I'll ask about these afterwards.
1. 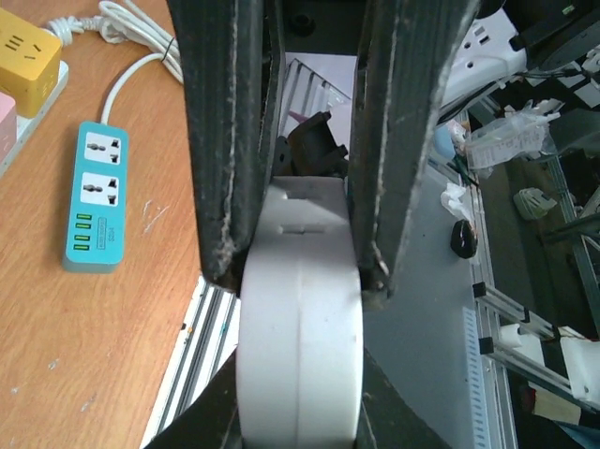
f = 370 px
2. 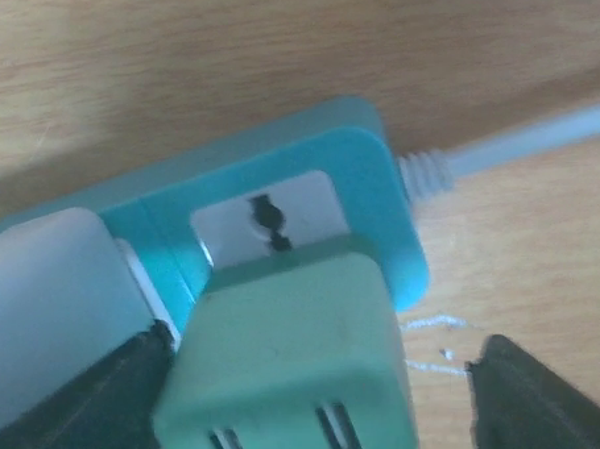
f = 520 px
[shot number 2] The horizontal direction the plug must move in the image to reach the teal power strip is left.
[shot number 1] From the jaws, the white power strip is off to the left as seen in the photo.
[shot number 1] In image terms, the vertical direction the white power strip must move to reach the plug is up.
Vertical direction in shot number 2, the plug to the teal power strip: up.
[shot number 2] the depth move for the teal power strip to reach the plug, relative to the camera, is closer
